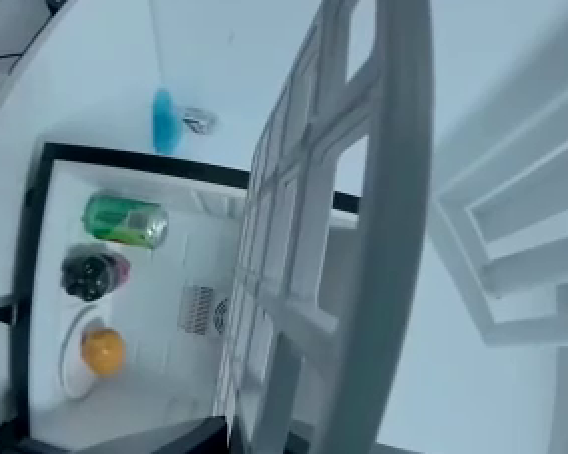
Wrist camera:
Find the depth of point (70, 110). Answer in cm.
35.5 centimeters
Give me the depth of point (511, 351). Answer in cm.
98.2 centimeters
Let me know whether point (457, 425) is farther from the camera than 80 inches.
No
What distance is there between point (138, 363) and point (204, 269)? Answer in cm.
22.2 centimeters
